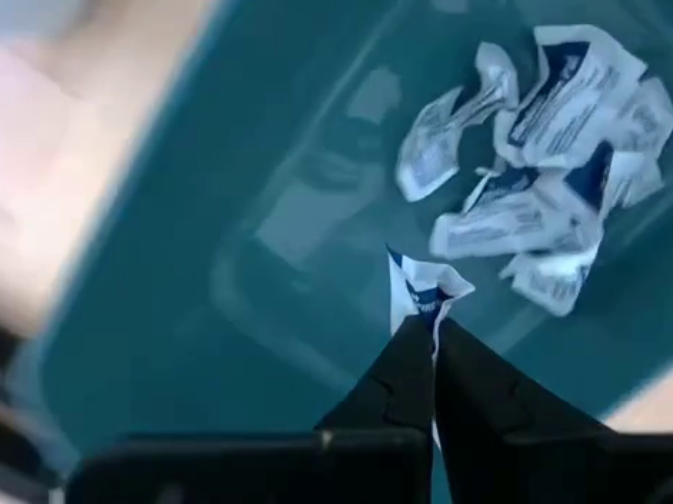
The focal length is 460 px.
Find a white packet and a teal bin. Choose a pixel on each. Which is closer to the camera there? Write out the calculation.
White packet: at (559, 123), depth: about 14.4 cm
Teal bin: at (216, 334), depth: about 17.8 cm
Comparison: 14.4 < 17.8
Closer to the camera: white packet
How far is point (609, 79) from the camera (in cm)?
14.2
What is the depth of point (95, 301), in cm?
12.0
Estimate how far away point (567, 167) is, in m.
0.148
